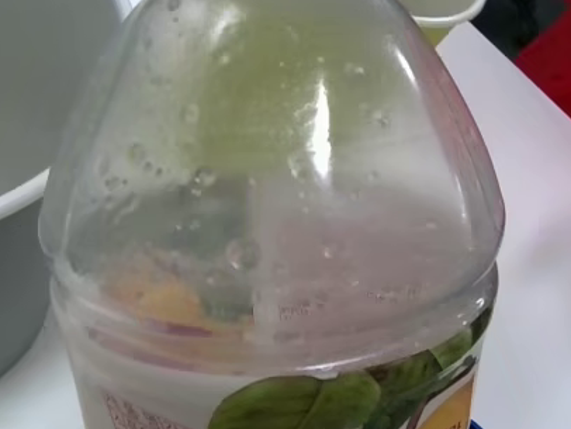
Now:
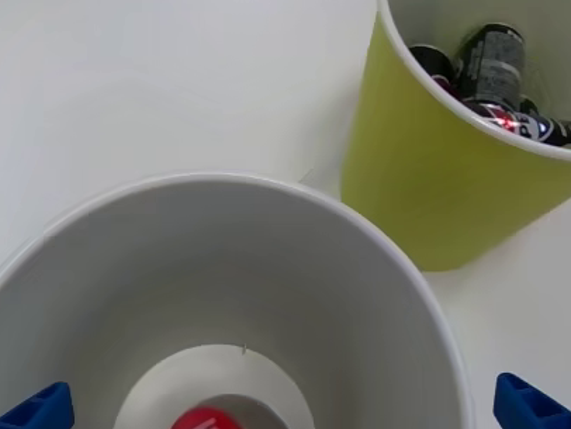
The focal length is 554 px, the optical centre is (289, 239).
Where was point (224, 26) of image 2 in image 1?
out of view
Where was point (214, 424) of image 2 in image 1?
out of view
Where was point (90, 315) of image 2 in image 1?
out of view
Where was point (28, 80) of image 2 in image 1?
out of view
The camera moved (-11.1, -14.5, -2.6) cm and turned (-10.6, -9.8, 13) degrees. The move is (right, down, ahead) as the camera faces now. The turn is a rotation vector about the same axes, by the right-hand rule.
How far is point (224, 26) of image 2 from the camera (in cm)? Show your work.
In image 1: out of view, so can't triangulate
Estimated depth ≈ 58.3 cm
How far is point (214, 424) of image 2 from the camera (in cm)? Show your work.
In image 1: out of view, so can't triangulate
Estimated depth ≈ 36.5 cm
